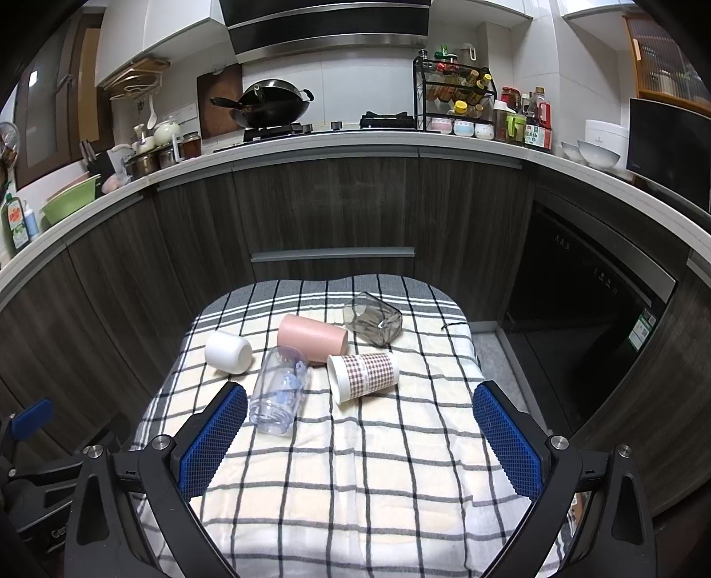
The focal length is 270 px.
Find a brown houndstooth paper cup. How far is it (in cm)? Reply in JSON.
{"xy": [354, 376], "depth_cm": 36.1}
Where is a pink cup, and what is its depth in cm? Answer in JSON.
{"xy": [319, 340], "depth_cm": 42.4}
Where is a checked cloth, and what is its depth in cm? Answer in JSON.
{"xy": [389, 482], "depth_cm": 28.7}
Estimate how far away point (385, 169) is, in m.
0.755
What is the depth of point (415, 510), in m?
0.252
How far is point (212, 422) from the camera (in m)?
0.080
